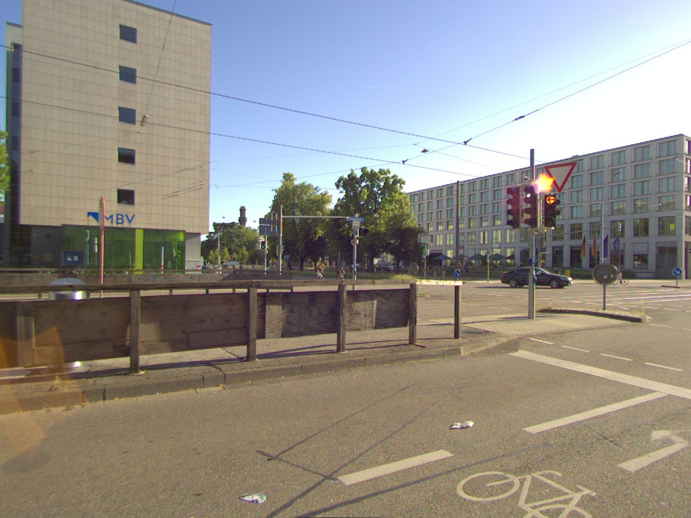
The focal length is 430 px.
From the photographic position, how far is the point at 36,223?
107 ft

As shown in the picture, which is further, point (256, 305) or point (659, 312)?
point (659, 312)

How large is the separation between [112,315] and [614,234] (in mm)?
83667

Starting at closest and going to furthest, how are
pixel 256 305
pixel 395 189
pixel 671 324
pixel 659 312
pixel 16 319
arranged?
pixel 16 319, pixel 256 305, pixel 671 324, pixel 659 312, pixel 395 189

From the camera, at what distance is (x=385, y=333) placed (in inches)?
317

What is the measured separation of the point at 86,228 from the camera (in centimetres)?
3026

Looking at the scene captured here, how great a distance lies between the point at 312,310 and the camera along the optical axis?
20.7ft

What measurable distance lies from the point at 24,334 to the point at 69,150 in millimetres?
35532

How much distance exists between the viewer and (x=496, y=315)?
11470mm

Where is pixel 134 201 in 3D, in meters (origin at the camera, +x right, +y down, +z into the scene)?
(-17.96, -4.70, 35.79)

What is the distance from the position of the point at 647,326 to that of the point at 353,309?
26.2 ft

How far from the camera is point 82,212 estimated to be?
3387cm

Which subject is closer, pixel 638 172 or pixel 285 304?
pixel 285 304

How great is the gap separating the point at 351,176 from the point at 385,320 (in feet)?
199

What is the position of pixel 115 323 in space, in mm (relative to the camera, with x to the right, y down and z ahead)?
(-2690, 719, 4920)

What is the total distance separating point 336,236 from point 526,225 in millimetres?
61126

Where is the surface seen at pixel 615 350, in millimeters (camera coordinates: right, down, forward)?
(4761, 1550, 7573)

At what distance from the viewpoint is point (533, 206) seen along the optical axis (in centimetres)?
1098

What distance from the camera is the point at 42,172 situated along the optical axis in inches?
1279

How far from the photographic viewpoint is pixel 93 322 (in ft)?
15.8

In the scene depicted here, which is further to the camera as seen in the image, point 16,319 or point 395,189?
point 395,189

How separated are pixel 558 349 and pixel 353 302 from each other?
12.4 ft

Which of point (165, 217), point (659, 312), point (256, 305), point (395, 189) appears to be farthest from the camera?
point (395, 189)
